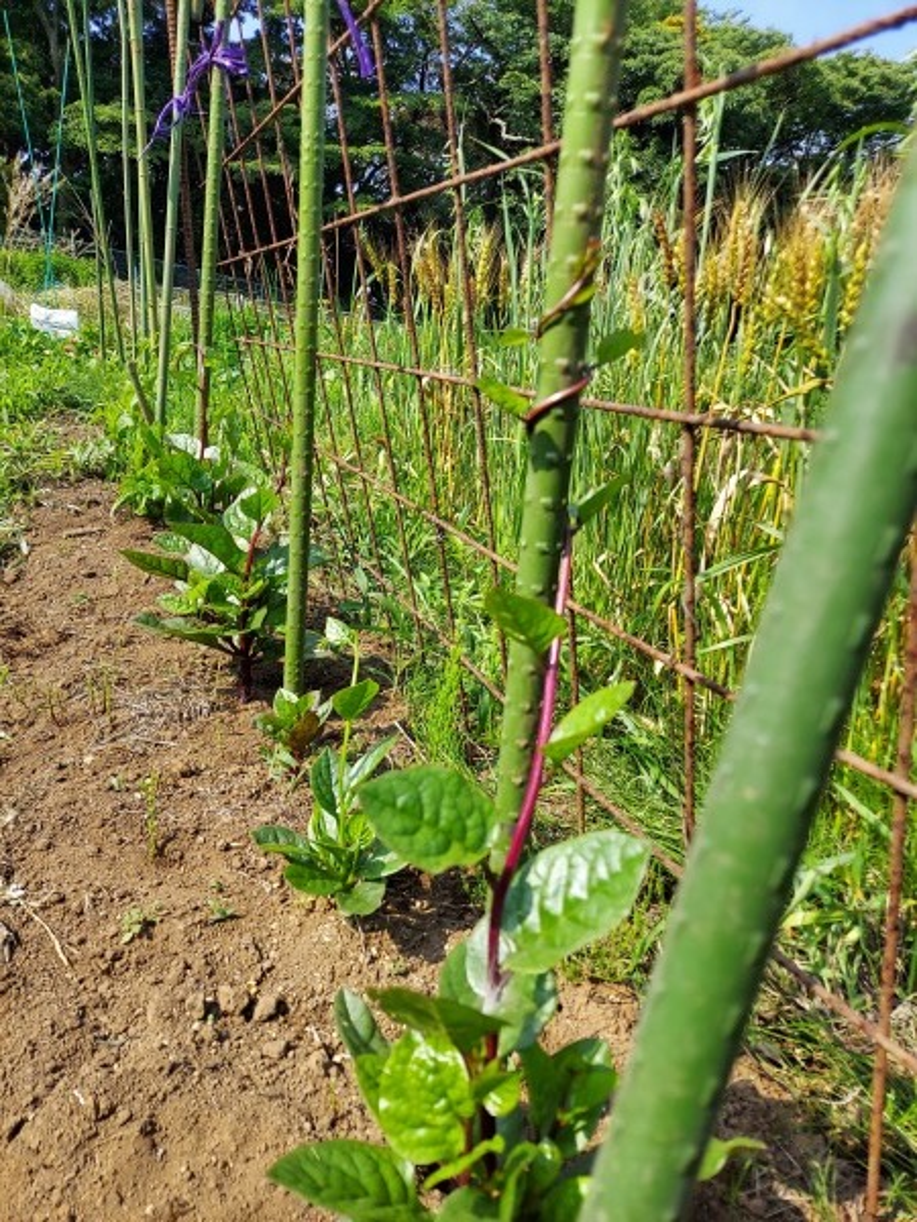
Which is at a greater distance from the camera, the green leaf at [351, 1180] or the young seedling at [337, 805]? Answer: the young seedling
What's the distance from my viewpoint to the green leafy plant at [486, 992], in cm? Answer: about 57.2 cm
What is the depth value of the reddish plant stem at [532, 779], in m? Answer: about 0.558 m
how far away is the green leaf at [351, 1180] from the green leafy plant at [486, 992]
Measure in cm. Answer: about 11.0 cm
